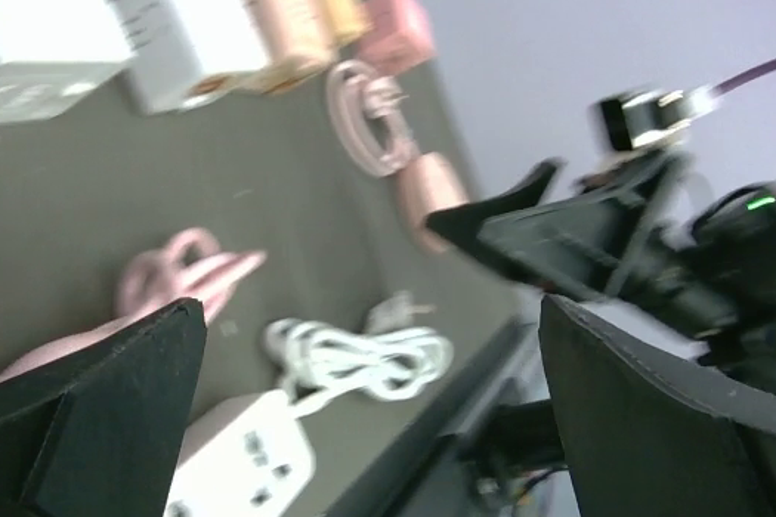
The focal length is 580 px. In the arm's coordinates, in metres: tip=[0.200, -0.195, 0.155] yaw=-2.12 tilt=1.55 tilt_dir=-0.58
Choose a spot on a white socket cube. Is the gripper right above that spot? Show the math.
White socket cube: at (195, 37)
Spot straight below the gripper: (52, 421)
Gap right in the picture: about -0.022 m (measured in the arm's xy plane; from this camera angle, the point appears right of the landing spot)
Gap up in the picture: about 0.173 m
Picture right, in the arm's axes = (cos(yaw), sin(yaw)) = (cos(-2.12), sin(-2.12)) = (-0.522, -0.853)
Picture up, in the arm's axes = (-sin(yaw), cos(yaw)) = (0.853, -0.522)
Move = gap right * picture right + gap up * picture up = -0.022 * (-0.522, -0.853) + 0.173 * (0.853, -0.522) = (0.159, -0.072) m
Target = tip + move = (0.200, -0.195) + (0.159, -0.072) = (0.359, -0.267) m
Distance to move = sqrt(0.159^2 + (-0.072)^2) = 0.175 m
Lined up (within 0.02 m)? 0.175 >= 0.02, so no
